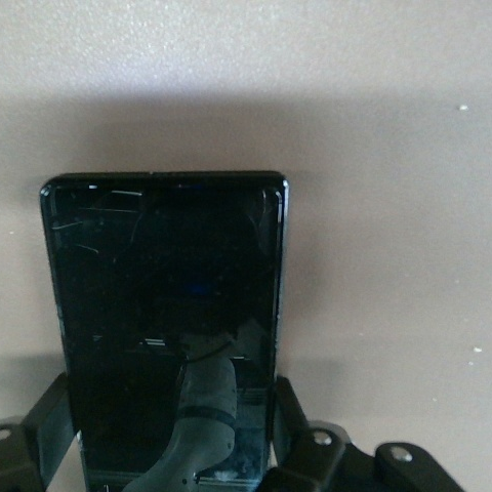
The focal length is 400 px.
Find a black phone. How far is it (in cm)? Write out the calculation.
Pixel: (167, 258)
Endpoints: (61, 332), (276, 330)
Size in the image = √((276 - 61)² + (332 - 330)²) = 215 px
True size ≈ 7.0 cm
Distance from the camera = focal length · true size / size in the image = 400 · 7.0 / 215 = 13.0 cm
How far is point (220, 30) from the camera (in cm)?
10.5
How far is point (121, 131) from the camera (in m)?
0.115
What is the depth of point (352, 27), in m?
0.104
